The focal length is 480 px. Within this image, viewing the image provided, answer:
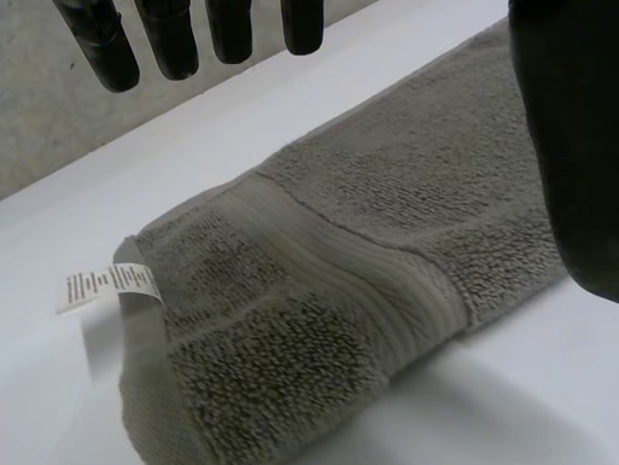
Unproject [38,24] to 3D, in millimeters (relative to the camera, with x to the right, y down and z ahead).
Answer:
(-314, -240, 542)

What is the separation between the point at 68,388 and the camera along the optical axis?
8.75 inches

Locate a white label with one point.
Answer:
(109, 284)

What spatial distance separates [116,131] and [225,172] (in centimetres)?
32.5

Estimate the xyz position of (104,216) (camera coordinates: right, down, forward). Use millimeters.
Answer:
(-157, -12, 365)

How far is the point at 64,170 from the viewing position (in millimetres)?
587

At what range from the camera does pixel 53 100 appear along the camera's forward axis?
57.5 centimetres

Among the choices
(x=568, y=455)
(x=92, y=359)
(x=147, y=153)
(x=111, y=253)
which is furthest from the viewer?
(x=147, y=153)

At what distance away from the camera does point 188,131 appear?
19.84 inches

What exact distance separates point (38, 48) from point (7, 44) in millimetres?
30

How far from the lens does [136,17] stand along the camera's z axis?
0.585m

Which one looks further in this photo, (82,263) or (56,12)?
(56,12)

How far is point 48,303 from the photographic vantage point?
0.943 ft

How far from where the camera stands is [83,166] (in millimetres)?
564

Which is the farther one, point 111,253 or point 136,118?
point 136,118

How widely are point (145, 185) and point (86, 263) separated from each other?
0.336 ft

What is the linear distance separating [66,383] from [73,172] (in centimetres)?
40.3

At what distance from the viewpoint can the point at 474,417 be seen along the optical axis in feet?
0.508
